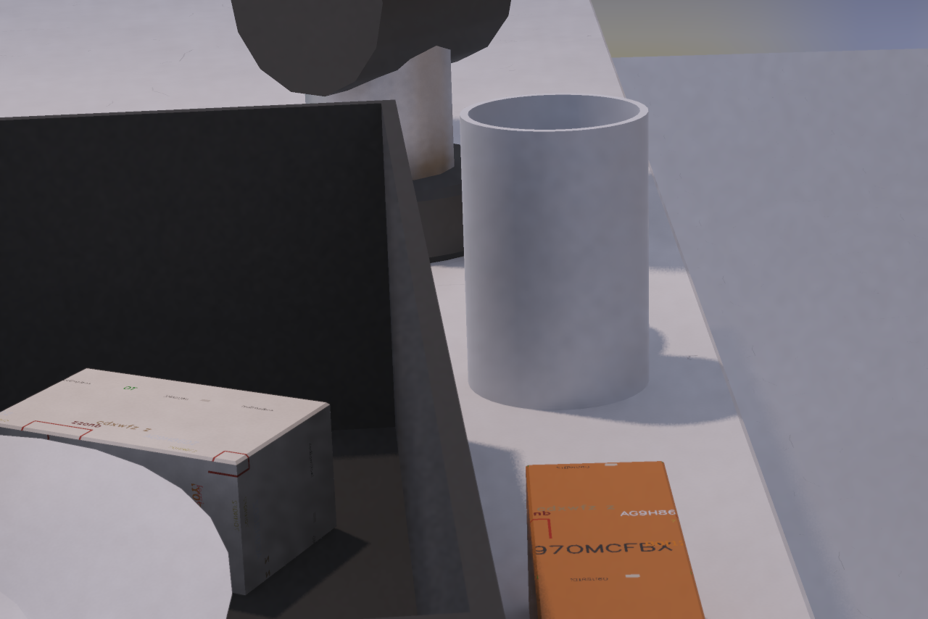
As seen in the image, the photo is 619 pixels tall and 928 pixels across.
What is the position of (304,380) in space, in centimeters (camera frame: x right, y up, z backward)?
(-5.6, -2.5, -69.1)

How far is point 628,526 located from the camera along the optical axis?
1.662 feet

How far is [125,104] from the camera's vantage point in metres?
1.300

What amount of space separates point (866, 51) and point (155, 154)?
440.9cm

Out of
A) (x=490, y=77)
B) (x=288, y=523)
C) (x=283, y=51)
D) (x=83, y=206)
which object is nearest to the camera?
(x=288, y=523)

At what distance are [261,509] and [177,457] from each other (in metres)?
0.029

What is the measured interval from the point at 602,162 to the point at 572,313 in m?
0.056

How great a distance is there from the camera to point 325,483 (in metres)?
0.605

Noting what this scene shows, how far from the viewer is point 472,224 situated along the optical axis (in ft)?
2.353

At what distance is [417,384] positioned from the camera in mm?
457

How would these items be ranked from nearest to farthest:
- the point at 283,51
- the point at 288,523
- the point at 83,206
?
the point at 288,523, the point at 83,206, the point at 283,51

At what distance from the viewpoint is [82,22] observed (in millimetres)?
1644

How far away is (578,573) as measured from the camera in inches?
18.91

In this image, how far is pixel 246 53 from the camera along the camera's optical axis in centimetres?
147.2

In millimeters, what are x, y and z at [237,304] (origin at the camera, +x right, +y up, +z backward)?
(-79, 2, -681)

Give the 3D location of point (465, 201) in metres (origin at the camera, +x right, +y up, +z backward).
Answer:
(0.001, 0.040, -0.721)

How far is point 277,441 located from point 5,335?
14.9 cm

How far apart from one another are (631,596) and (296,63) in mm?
482

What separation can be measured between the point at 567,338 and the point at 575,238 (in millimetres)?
38

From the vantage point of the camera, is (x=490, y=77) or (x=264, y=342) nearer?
(x=264, y=342)

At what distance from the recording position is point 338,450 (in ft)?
2.224

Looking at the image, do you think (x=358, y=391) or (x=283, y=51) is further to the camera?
(x=283, y=51)
